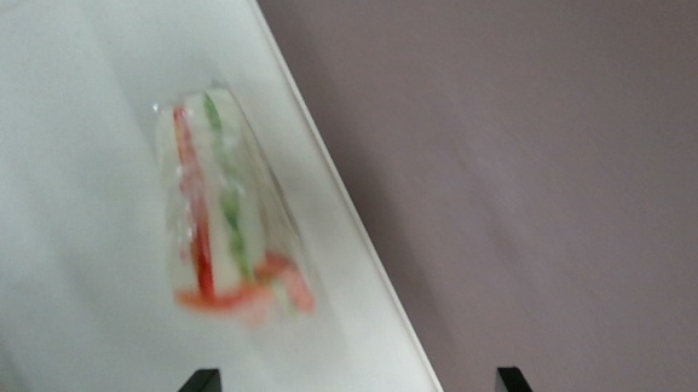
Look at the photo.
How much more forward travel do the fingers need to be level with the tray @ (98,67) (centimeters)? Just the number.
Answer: 14.7
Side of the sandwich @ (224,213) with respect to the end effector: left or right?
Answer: left
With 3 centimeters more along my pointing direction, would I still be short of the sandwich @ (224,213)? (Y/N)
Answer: Y
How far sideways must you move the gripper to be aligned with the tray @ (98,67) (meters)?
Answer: left: 0.173
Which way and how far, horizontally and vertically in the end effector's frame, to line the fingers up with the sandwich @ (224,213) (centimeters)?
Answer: left: 6.9, up: 4.5
